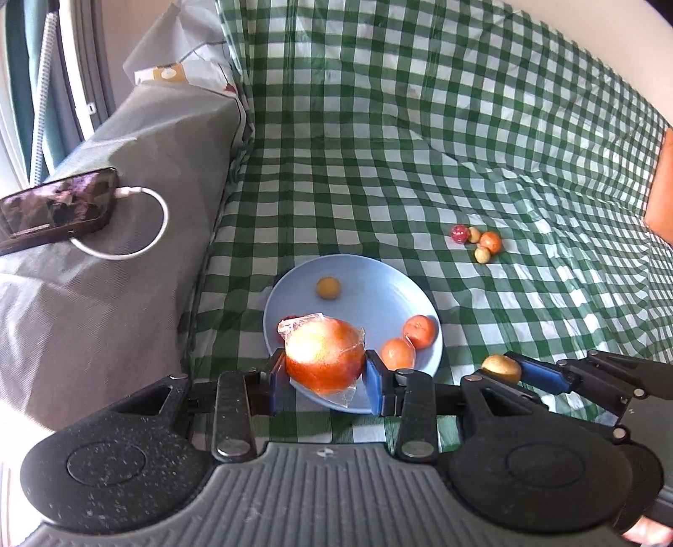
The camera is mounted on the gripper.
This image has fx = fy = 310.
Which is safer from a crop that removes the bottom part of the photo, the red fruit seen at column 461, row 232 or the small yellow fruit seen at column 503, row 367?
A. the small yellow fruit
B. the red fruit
B. the red fruit
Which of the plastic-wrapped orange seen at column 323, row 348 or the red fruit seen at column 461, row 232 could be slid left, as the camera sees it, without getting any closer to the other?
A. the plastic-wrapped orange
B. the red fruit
A. the plastic-wrapped orange
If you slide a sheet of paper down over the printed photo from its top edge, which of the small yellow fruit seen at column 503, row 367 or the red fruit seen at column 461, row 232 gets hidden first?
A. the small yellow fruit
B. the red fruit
B. the red fruit
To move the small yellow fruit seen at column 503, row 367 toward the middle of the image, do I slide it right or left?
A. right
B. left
B. left
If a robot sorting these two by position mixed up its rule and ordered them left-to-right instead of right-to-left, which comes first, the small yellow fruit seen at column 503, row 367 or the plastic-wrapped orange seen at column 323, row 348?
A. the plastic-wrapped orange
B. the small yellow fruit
A. the plastic-wrapped orange
